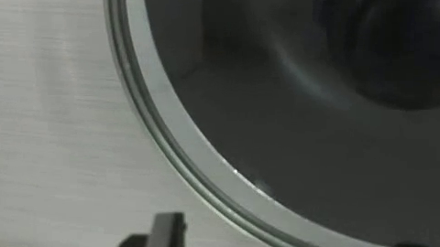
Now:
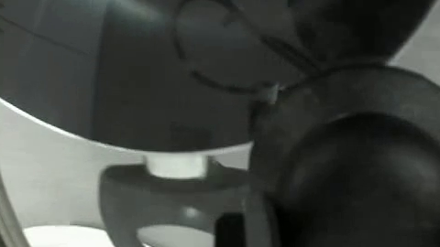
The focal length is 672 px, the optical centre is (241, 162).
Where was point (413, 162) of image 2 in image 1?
moved
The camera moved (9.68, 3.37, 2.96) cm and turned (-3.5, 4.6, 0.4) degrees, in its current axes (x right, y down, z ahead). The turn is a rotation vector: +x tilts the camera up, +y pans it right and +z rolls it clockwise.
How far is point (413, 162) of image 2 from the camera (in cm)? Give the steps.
In image 1: it moved, so can't triangulate
Depth by eye ≈ 14.8 cm
